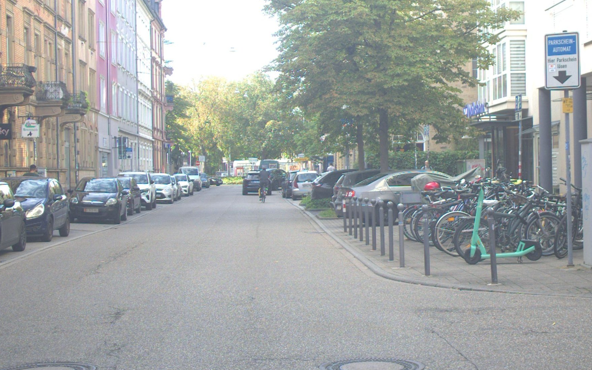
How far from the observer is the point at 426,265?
56.3 ft

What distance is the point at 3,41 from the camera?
4078 cm

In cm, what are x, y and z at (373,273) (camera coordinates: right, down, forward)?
(112, 127, 1660)

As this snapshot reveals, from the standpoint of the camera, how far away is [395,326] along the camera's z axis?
35.3 ft

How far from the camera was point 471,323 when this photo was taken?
36.1 feet

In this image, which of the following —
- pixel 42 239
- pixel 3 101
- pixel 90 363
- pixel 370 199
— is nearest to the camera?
pixel 90 363

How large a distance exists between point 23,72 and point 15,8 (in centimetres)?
245

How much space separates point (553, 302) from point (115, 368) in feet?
18.7

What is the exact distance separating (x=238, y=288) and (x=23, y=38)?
1263 inches

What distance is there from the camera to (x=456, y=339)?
10019 mm

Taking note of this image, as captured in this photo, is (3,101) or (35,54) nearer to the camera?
(3,101)

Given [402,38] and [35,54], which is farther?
[35,54]

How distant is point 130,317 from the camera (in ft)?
39.3

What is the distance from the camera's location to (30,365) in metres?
8.91

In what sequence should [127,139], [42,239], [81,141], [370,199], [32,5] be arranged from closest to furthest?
[42,239] < [370,199] < [32,5] < [81,141] < [127,139]

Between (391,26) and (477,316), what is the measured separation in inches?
1024

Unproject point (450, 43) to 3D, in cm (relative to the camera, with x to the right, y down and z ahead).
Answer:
(461, -421, 3435)

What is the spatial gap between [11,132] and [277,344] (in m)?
32.5

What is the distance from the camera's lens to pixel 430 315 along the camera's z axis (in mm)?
11632

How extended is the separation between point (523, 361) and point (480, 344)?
0.89 m

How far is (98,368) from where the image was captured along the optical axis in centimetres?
880

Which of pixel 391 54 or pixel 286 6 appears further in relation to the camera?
pixel 286 6

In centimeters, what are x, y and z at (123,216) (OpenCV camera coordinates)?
(-544, 100, 3632)
